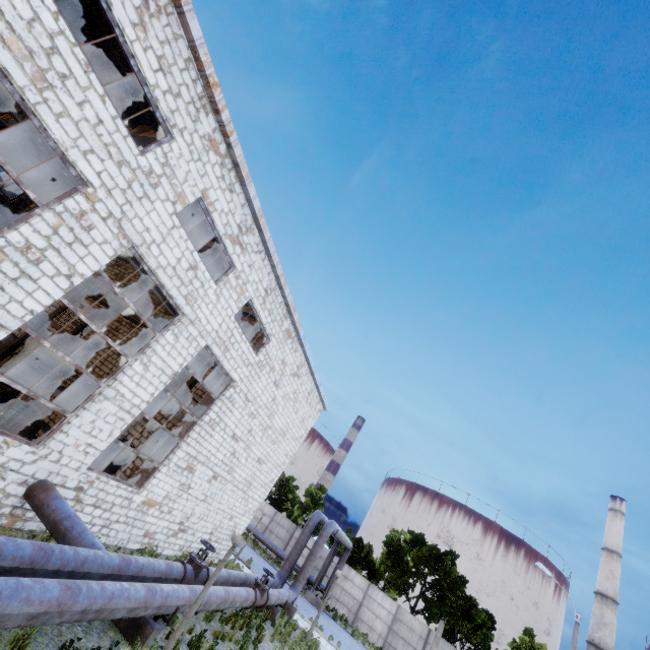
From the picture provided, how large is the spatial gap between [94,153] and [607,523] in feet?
375

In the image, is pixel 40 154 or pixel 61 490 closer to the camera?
pixel 61 490

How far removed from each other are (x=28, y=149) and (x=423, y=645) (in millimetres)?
45831

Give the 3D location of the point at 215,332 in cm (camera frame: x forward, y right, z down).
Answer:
(1225, -412, 29)

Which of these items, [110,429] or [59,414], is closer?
[110,429]

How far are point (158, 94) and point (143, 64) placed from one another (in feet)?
2.00

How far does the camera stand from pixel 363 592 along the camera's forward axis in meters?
30.5

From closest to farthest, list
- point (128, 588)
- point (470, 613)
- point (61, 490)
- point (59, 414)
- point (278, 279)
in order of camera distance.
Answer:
point (128, 588), point (61, 490), point (278, 279), point (59, 414), point (470, 613)

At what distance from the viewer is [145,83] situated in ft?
25.3

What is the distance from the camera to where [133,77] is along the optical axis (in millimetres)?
9930

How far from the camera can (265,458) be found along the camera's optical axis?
19031 millimetres

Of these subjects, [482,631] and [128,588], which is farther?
[482,631]

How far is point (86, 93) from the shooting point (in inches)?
268

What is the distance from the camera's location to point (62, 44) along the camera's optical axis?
6.27m

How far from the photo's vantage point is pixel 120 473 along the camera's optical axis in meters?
13.3

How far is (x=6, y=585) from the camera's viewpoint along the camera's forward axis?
4574 mm

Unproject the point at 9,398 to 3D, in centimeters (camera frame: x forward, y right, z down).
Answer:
(1418, -1376, 321)

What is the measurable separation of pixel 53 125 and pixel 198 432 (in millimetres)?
10811

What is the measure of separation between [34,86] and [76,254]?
127 inches

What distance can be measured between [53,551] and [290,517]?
37040mm

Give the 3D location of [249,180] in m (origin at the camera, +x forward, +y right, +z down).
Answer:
(10.85, -2.53, -4.83)

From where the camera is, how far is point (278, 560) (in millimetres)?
33125

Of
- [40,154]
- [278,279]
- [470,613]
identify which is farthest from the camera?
[470,613]
